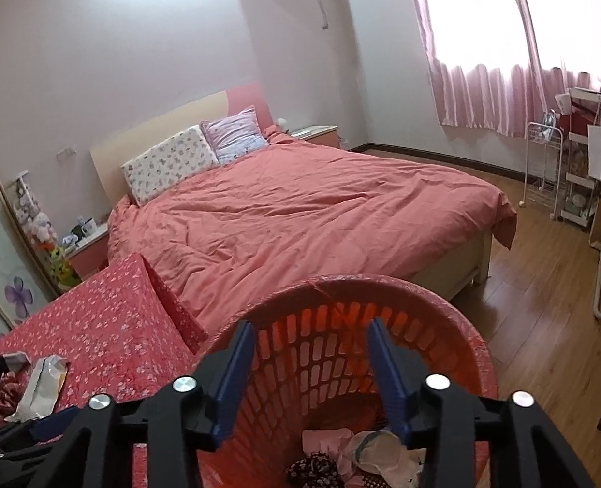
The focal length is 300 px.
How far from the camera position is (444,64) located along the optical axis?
6.052 ft

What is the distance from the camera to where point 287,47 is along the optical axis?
2.316 meters

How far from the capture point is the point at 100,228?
184.2 centimetres

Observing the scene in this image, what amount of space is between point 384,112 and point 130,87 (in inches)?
92.09

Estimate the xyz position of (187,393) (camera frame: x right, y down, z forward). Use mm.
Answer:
(-33, 43, 74)

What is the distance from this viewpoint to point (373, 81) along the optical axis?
262.1 cm

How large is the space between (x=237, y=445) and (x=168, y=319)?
0.264 metres

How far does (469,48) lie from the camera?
1576mm

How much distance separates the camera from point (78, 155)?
1.757 meters

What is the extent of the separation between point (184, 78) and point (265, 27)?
2.850 feet

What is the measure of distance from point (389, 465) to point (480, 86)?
91.96 inches

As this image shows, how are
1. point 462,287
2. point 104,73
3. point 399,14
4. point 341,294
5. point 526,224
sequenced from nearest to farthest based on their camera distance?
point 341,294, point 462,287, point 526,224, point 104,73, point 399,14

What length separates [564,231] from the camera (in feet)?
3.933

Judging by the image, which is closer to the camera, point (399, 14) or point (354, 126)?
point (399, 14)

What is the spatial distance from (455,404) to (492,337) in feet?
3.639

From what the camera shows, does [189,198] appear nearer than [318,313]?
No

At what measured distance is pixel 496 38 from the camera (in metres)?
1.339

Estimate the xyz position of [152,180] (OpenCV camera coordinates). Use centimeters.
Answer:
(-103.9, -44.5, 187.9)

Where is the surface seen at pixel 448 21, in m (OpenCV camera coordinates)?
(1.091, -1.703, 1.569)

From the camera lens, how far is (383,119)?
108.68 inches

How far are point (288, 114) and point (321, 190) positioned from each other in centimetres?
168.7

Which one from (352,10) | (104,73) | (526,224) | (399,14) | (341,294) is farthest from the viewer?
(352,10)

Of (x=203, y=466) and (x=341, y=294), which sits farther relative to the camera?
(x=341, y=294)
